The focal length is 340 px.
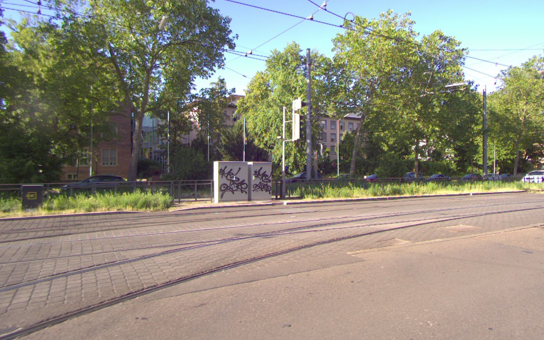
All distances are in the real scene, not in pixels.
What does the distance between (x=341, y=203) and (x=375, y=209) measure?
2.25m

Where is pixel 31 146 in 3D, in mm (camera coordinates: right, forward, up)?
(-13497, 18417, 1248)

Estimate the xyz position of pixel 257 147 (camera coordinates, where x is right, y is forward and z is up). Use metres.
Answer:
(-3.12, 68.93, 4.55)

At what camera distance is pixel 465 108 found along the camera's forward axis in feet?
141

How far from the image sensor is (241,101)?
71216mm

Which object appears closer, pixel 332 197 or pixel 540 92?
pixel 332 197

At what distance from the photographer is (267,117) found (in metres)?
48.9

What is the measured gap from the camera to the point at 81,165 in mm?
51161

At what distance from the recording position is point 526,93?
1993 inches

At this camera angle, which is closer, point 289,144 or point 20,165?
point 20,165

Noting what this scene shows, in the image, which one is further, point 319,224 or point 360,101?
point 360,101

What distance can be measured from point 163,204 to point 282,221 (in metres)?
5.25

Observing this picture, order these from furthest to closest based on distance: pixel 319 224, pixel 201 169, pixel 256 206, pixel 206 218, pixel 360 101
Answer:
pixel 360 101
pixel 201 169
pixel 256 206
pixel 206 218
pixel 319 224

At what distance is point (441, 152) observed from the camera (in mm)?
70425

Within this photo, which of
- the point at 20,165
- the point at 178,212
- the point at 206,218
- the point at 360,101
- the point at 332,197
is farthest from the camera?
the point at 360,101

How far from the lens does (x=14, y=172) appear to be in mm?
17688

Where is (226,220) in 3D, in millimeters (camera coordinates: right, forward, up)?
(-1290, 9381, -1343)

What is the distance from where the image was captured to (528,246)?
6700 mm

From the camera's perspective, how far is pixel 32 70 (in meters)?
28.6

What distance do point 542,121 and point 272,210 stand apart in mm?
51221

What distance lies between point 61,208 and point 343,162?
47737 millimetres

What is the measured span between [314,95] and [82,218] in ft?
87.0

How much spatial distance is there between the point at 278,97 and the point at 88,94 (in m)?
26.2
